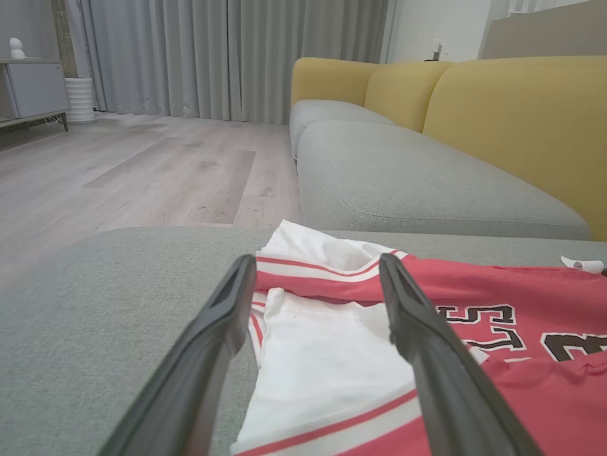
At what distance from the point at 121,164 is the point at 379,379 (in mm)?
1944

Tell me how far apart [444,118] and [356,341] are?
1382 mm

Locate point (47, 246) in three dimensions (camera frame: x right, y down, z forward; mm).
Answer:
(-797, 58, 965)

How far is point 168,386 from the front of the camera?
0.197 ft

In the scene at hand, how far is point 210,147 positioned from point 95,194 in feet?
3.360

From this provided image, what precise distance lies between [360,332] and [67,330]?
20.5 centimetres

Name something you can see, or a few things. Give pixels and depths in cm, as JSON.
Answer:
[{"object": "grey sofa seat", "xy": [417, 183], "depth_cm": 62.8}, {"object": "white sleeve", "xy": [322, 361], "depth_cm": 18.2}, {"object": "yellow backrest", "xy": [575, 126], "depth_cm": 70.0}]

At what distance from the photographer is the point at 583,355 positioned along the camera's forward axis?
19.6cm

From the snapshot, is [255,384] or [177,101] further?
[177,101]

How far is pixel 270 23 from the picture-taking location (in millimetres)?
3094

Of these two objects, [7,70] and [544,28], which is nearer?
[544,28]

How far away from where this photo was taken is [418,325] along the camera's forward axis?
74mm

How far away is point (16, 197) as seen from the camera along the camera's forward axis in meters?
1.275

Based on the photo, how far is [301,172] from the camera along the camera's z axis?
1.211m

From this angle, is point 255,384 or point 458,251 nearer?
point 255,384

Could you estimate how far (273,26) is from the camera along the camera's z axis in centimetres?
311.0

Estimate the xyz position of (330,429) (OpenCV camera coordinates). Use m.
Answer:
(0.013, 0.096, 0.141)

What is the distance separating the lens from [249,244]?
343 mm
